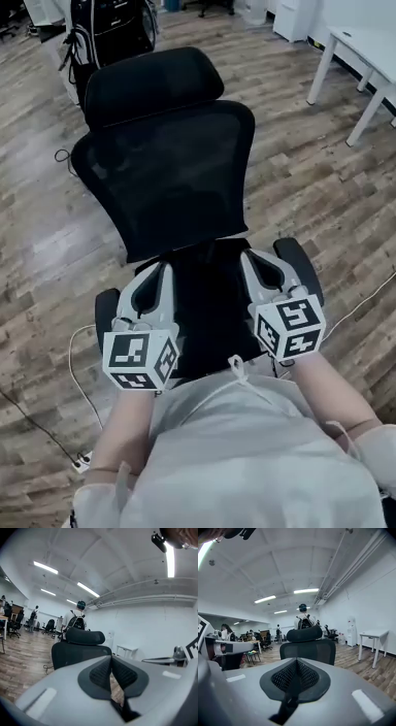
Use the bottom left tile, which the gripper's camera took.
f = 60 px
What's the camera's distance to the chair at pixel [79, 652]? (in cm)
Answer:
roughly 45.7 cm
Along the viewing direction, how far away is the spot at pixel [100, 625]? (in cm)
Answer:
roughly 411.6 cm
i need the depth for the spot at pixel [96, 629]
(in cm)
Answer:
roughly 433.1 cm
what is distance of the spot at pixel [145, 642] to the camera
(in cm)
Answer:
roughly 184.9 cm
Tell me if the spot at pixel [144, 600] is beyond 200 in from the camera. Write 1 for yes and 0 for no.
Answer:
0
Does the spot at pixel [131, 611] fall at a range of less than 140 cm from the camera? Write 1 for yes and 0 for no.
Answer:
0
